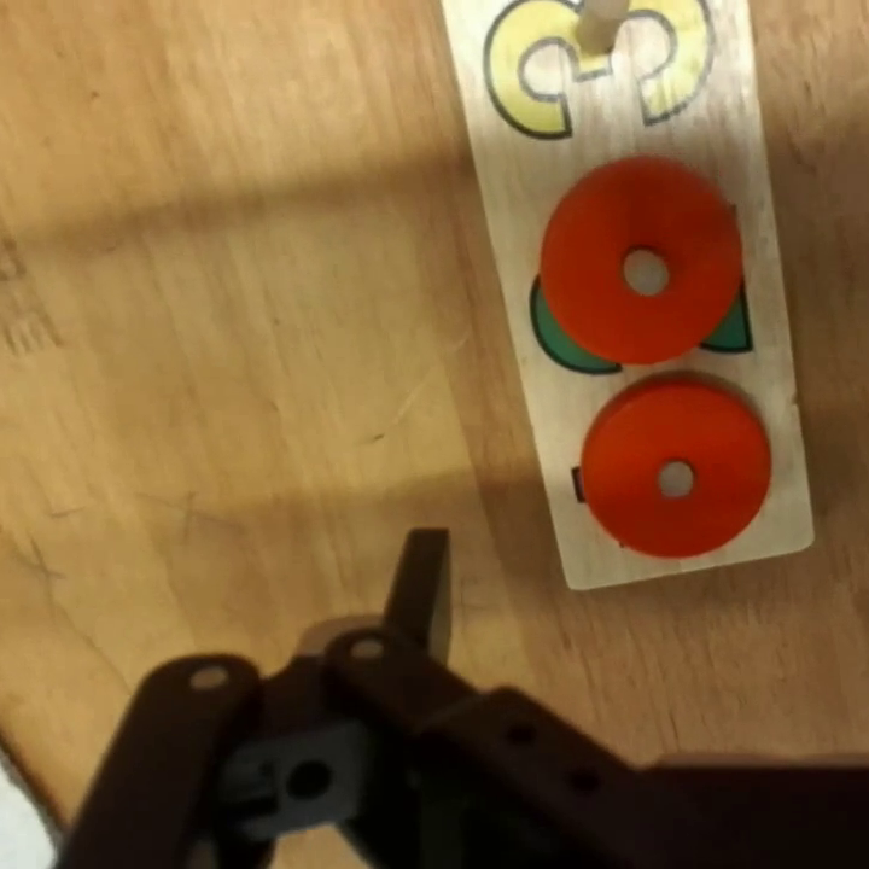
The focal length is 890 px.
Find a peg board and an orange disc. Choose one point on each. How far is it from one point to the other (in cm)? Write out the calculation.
Peg board: pixel (570, 110), depth: about 17.2 cm
Orange disc: pixel (640, 206), depth: about 15.6 cm
Gap across the image: about 2.6 cm
Depth gap = 17.2 - 15.6 = 1.6 cm
Distance = sqrt(gap across the image^2 + depth gap^2) = sqrt(2.6^2 + 1.6^2) = 3.1 cm
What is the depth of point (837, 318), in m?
0.18
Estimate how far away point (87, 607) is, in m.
0.21
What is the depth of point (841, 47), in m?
0.17
